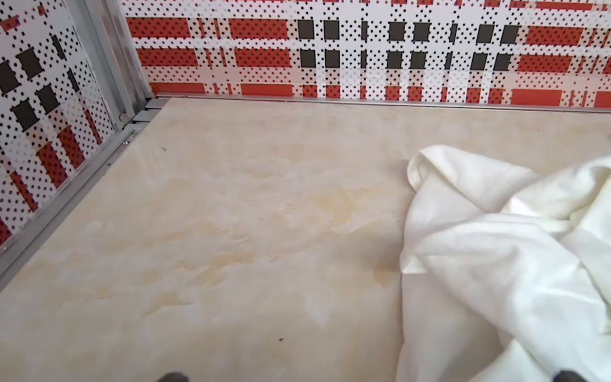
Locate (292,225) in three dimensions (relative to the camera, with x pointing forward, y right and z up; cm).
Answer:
(30.0, -0.8, -2.5)

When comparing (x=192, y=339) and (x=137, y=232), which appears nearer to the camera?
(x=192, y=339)

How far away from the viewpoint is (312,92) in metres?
0.505

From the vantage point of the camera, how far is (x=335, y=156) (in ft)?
1.203

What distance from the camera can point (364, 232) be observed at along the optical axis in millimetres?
287

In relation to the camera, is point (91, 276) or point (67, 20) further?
point (67, 20)

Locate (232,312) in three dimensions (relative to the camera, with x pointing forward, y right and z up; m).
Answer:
(0.247, -0.044, -0.072)

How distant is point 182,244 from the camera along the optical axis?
29.5 cm

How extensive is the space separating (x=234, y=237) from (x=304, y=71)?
27.0 cm

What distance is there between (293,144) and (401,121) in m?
0.127

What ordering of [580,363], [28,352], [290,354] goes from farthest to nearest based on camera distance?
[28,352]
[290,354]
[580,363]

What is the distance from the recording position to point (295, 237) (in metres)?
0.290

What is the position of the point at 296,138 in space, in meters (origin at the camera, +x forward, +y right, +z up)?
(0.394, -0.005, 0.051)

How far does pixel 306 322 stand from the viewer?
0.772 feet

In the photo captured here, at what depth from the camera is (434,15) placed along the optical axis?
42.2 centimetres

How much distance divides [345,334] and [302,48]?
0.352 m

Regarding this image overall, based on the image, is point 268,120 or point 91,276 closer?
point 91,276

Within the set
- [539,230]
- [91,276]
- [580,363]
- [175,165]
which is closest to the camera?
[580,363]

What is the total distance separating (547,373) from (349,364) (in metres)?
0.112

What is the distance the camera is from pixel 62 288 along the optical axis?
0.277m

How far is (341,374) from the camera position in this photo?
20.9 cm

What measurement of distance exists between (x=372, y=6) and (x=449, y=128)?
0.166m

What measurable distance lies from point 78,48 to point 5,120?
0.121m
